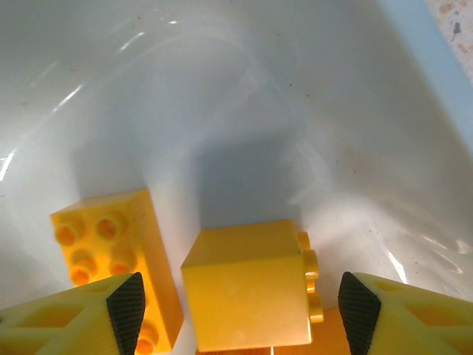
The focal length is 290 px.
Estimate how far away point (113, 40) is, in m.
0.098
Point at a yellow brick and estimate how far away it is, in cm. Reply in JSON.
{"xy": [250, 266], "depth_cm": 8.9}
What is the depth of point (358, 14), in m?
0.100
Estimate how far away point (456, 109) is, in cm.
10.4
